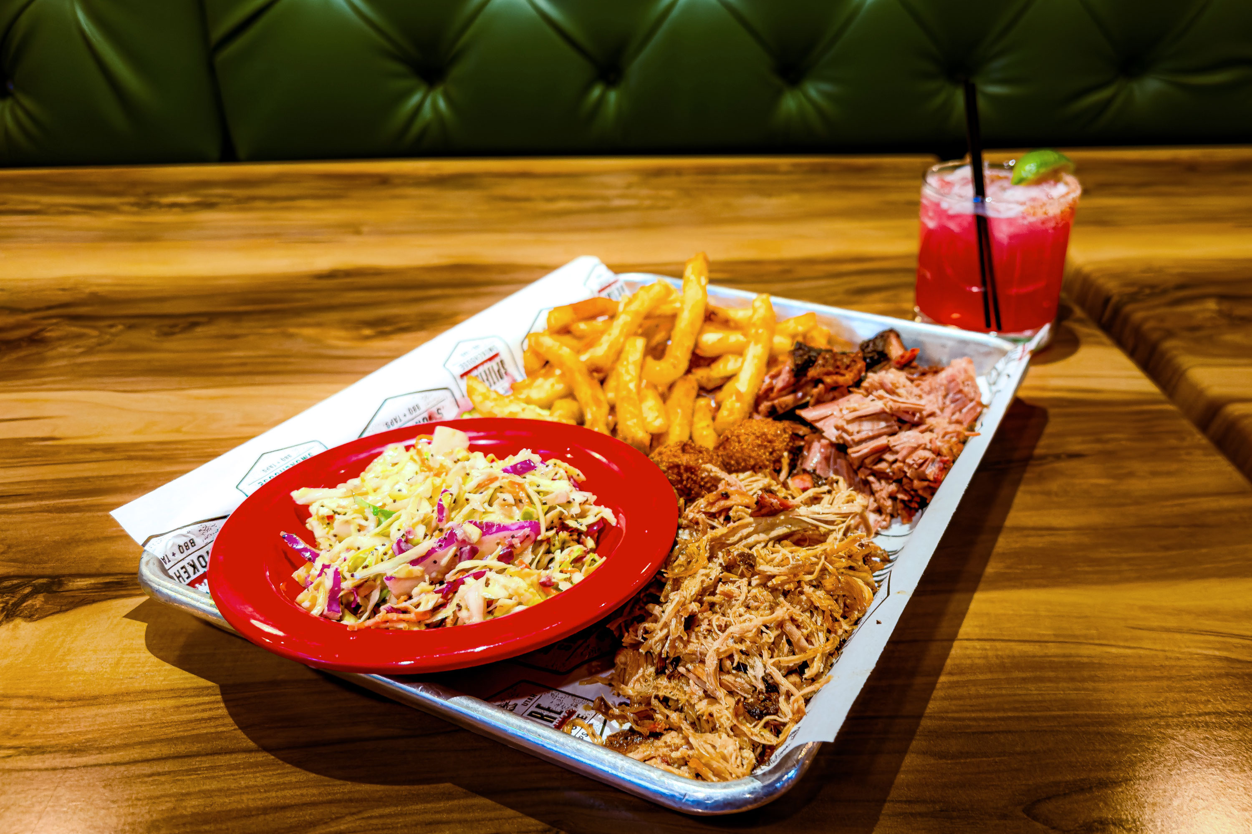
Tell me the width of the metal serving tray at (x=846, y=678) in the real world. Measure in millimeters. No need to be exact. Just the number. 229
